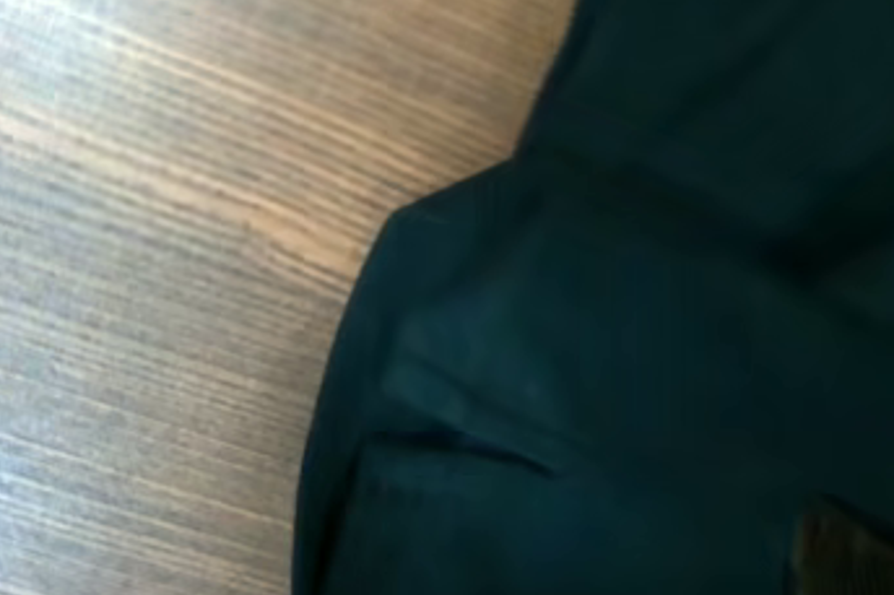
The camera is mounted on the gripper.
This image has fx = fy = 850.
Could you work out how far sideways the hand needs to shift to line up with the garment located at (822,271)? right: 10.2 cm
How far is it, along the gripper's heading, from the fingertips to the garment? approx. 10.1 cm
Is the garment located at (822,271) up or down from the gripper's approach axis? down
